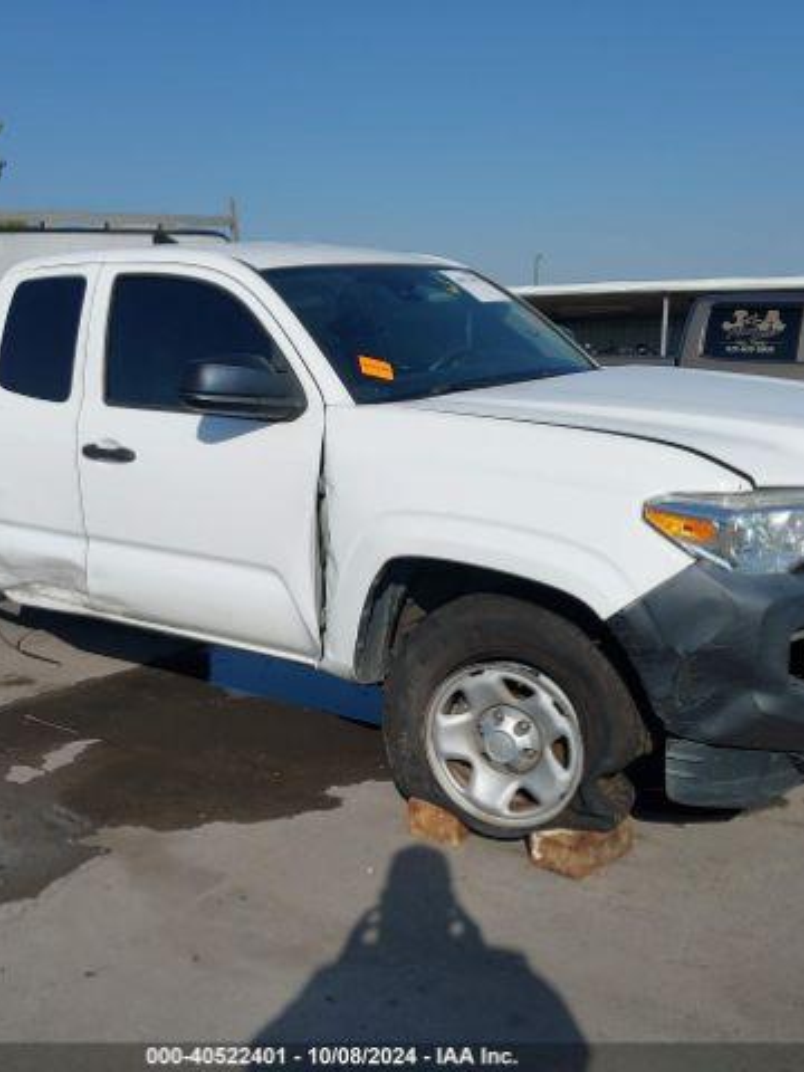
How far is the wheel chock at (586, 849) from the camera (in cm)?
391.8
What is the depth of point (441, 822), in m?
4.16
